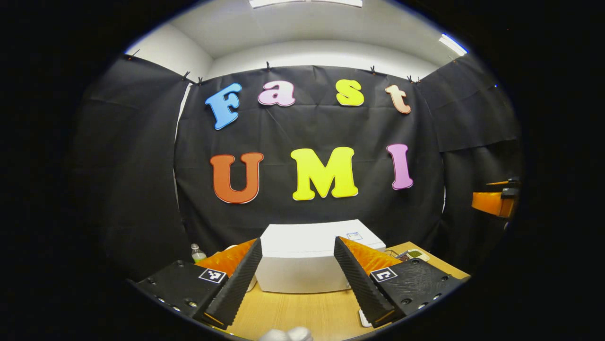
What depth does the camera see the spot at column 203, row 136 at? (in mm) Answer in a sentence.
The spot at column 203, row 136 sits about 732 millimetres away.

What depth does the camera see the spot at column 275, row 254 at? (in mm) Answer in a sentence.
The spot at column 275, row 254 sits about 347 millimetres away.

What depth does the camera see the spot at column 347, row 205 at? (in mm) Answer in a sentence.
The spot at column 347, row 205 sits about 762 millimetres away.

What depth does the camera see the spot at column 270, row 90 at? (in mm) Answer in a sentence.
The spot at column 270, row 90 sits about 793 millimetres away.

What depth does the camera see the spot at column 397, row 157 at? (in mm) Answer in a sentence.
The spot at column 397, row 157 sits about 747 millimetres away.

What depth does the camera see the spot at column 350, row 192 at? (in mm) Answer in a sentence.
The spot at column 350, row 192 sits about 766 millimetres away.

